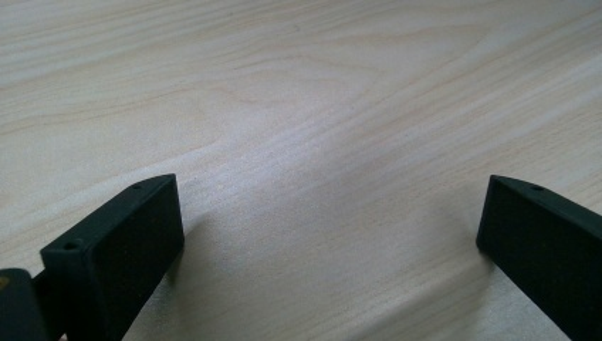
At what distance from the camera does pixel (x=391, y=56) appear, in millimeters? 184 millimeters
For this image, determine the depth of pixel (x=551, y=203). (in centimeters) 8 centimeters
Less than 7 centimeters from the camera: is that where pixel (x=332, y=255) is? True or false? false
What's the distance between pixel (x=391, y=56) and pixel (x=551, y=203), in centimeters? 13 centimeters
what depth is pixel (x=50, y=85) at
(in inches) 7 inches
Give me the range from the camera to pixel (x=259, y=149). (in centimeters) 15 centimeters
